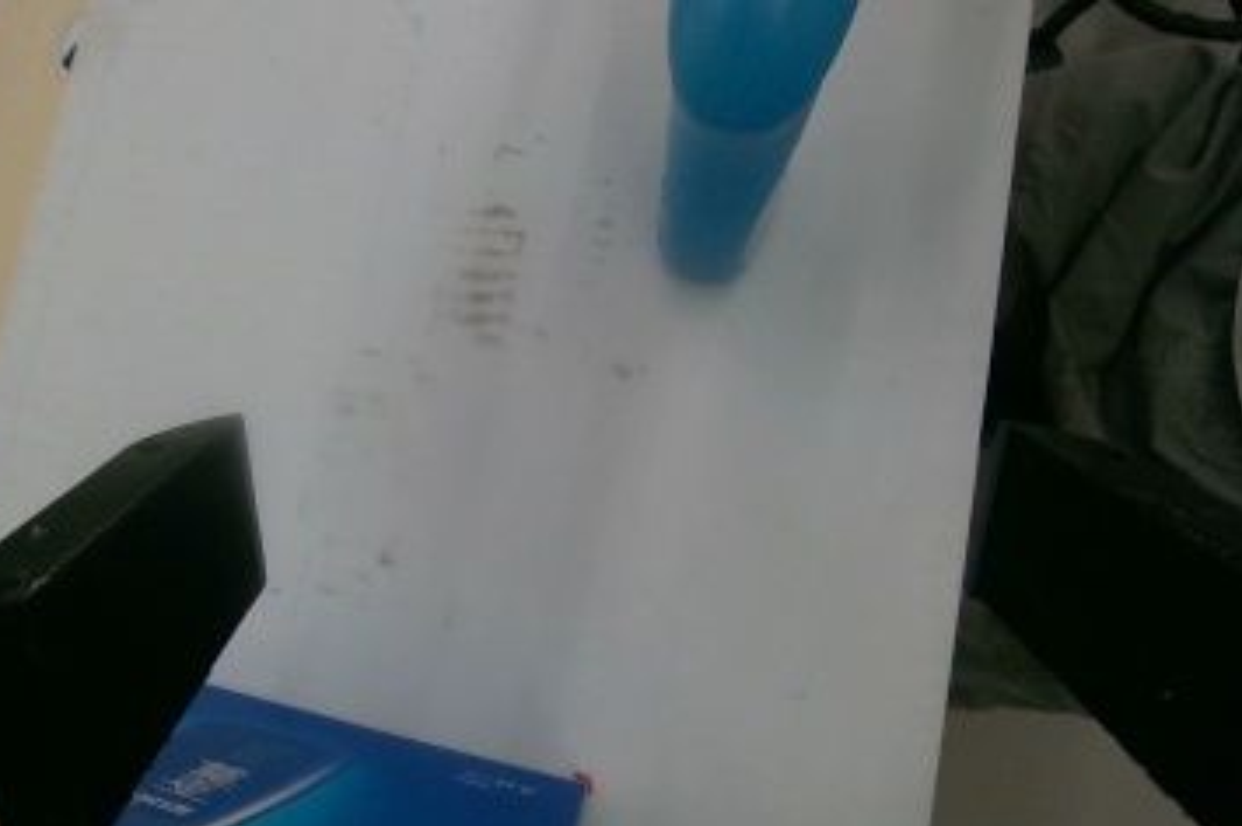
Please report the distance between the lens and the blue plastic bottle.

212 millimeters.

